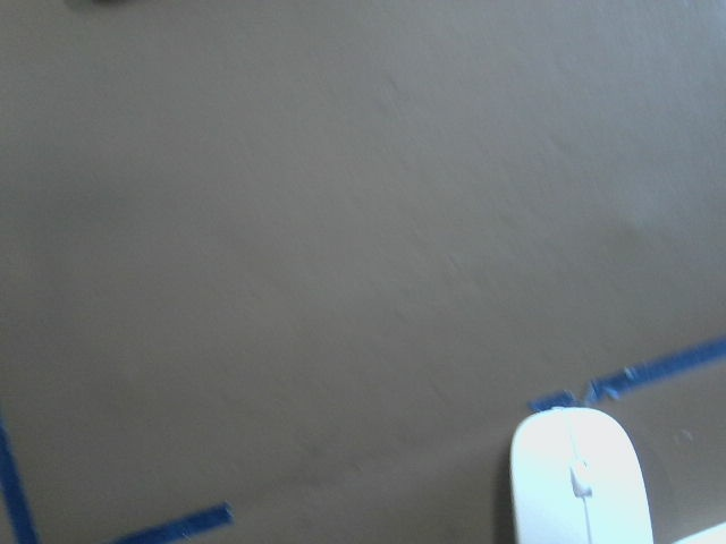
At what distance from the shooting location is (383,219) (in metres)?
0.246

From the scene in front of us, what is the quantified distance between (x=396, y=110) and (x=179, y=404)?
169 mm

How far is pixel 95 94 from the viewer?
245 millimetres

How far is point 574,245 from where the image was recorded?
0.812 feet

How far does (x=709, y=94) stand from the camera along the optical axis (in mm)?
251

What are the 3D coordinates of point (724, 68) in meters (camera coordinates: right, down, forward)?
(0.173, -0.099, 0.251)

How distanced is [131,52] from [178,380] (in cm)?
15.4

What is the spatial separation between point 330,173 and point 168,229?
7.9cm

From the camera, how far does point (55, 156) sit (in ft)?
0.802

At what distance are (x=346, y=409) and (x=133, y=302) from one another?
0.110m

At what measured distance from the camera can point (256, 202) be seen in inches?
9.66

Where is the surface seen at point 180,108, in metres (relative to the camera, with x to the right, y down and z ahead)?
(-0.085, -0.078, 0.246)

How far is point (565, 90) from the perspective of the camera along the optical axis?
250mm

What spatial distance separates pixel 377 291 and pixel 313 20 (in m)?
0.131

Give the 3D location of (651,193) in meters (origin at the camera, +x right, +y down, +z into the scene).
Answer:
(0.136, -0.039, 0.249)

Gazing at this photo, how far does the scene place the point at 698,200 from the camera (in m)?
0.249

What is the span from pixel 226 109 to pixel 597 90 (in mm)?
175

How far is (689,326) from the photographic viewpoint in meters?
0.247
